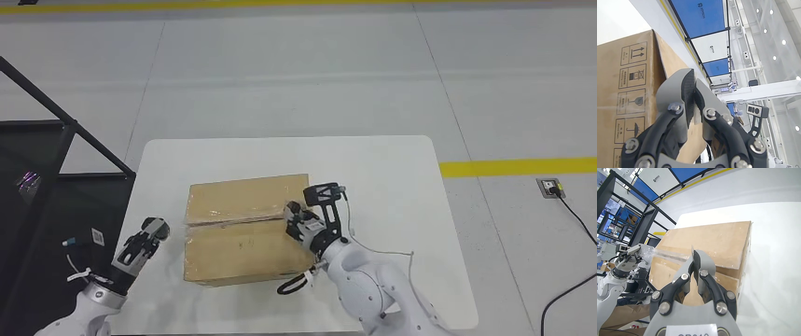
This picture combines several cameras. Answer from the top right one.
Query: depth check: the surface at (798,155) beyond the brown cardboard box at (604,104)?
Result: yes
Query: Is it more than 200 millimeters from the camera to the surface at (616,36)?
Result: yes
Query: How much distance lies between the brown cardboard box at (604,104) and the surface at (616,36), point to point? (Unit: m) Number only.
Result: 0.223
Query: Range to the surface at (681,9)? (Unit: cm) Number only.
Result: 246.8
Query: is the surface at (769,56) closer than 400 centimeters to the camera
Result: no
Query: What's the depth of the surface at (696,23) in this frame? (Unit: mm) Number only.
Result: 2842
